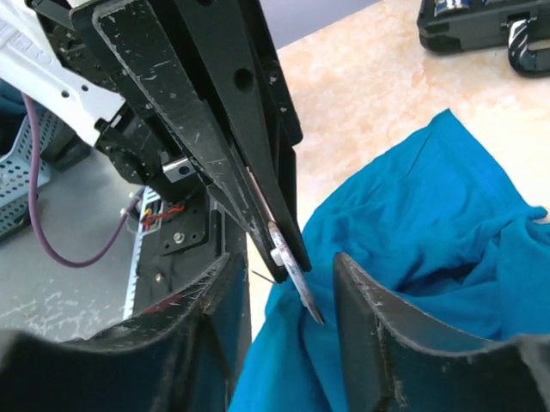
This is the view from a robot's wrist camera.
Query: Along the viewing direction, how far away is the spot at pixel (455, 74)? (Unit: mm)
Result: ~433mm
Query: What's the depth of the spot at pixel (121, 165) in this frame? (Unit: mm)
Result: ~419mm
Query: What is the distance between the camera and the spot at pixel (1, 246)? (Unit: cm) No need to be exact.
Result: ~67cm
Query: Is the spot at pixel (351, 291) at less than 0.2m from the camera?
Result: Yes
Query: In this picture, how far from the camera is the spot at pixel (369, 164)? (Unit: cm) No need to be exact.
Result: ~42cm
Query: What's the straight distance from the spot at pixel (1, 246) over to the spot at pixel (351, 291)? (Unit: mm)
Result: ~755mm
